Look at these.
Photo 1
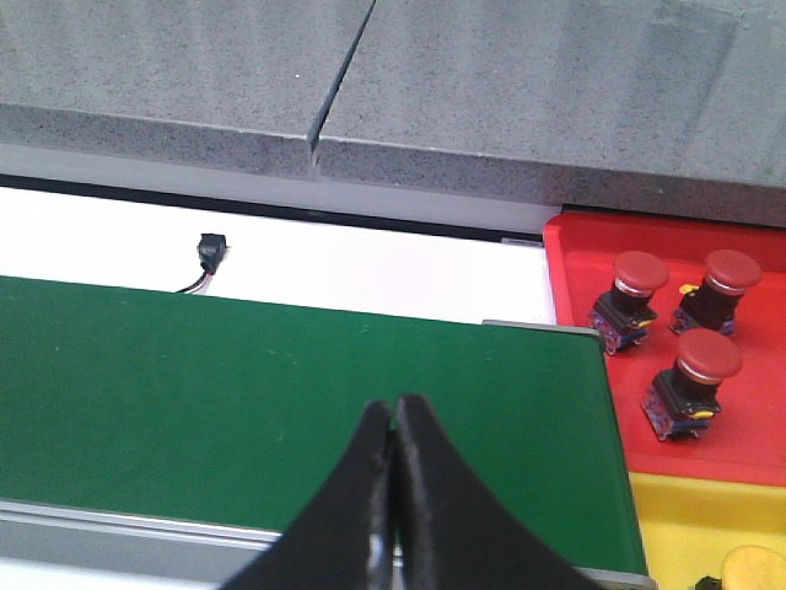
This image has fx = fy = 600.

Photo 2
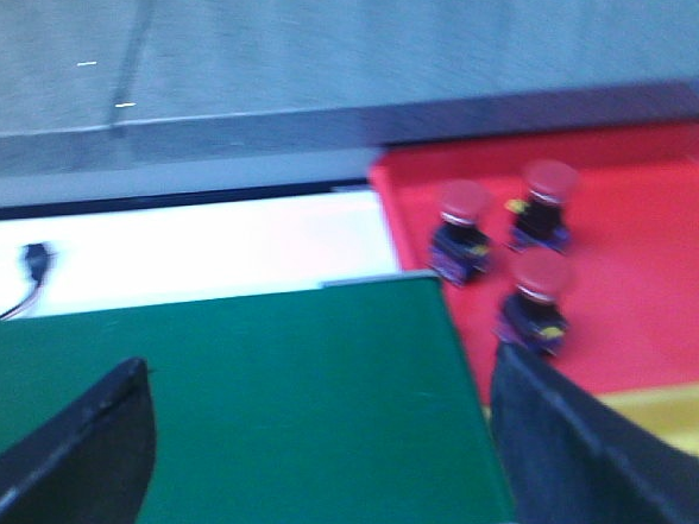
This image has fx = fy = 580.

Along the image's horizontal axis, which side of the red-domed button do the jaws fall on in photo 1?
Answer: left
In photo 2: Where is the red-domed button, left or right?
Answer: right
